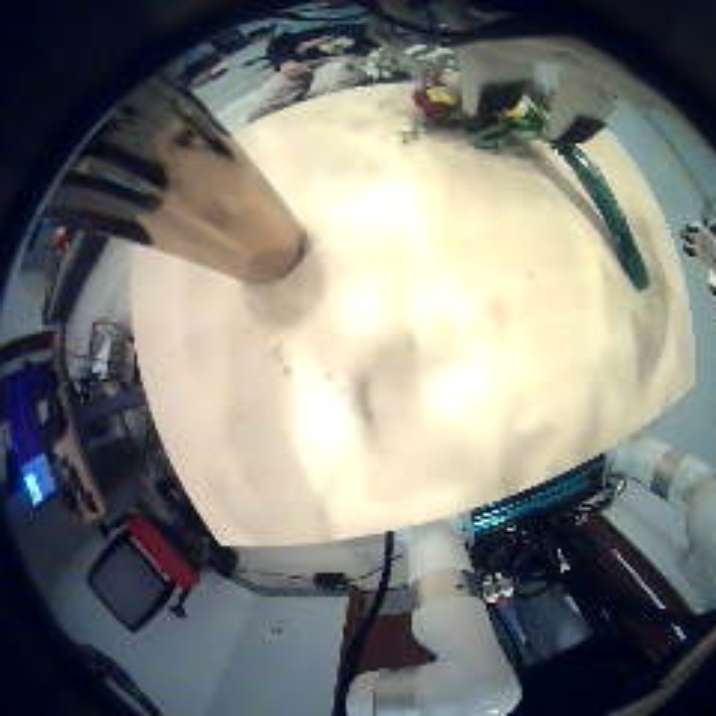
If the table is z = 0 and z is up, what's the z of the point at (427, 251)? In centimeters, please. It's 0.0 centimetres up.
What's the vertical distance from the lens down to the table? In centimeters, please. It's 26.3 centimetres up.
